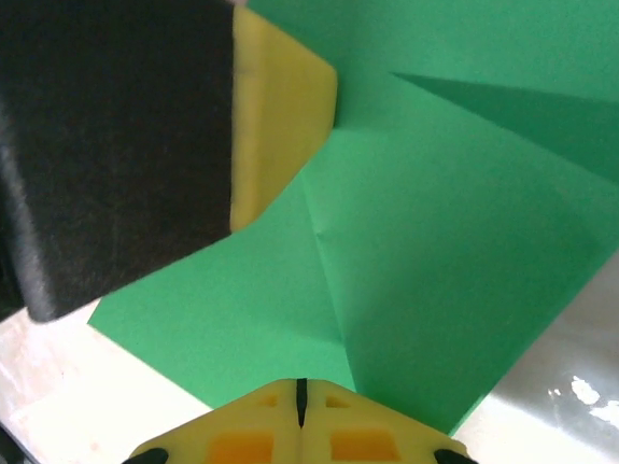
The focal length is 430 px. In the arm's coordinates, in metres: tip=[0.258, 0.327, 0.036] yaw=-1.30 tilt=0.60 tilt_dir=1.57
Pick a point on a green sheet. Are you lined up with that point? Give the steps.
Green sheet: at (474, 184)
Spot straight below the gripper: (350, 354)
Error right in the picture: about 0.026 m
Error up in the picture: about 0.048 m
Picture right, in the arm's axes = (cos(yaw), sin(yaw)) = (cos(-1.30), sin(-1.30)) = (0.267, -0.964)
Picture up, in the arm's axes = (-sin(yaw), cos(yaw)) = (0.964, 0.267)
Move = error right * picture right + error up * picture up = 0.026 * (0.267, -0.964) + 0.048 * (0.964, 0.267) = (0.053, -0.012) m
Target = tip + move = (0.258, 0.327) + (0.053, -0.012) = (0.311, 0.315) m
Length of the move = sqrt(0.053^2 + (-0.012)^2) = 0.054 m
Lined up (within 0.02 m)? 0.054 >= 0.02, so no
